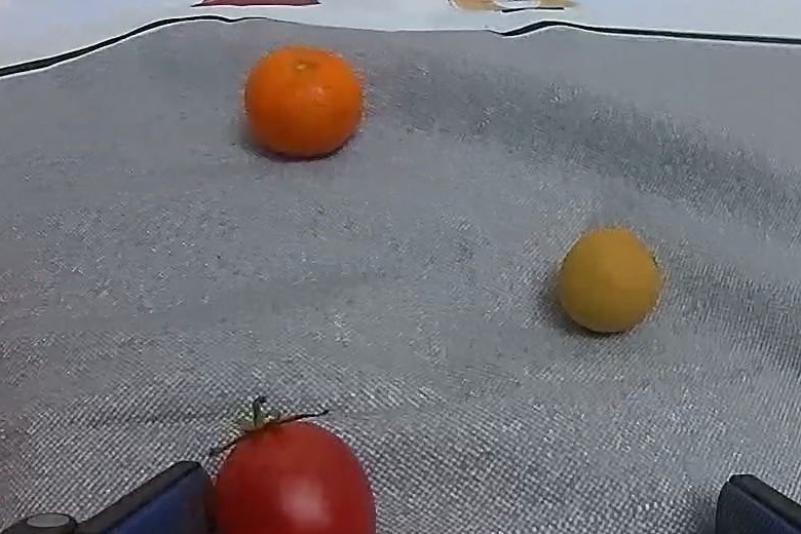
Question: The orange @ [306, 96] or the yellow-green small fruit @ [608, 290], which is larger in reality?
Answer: the orange

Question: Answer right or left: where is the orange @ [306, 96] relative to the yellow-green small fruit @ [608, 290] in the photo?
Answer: left

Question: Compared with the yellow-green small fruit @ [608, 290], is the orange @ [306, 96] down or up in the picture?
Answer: up

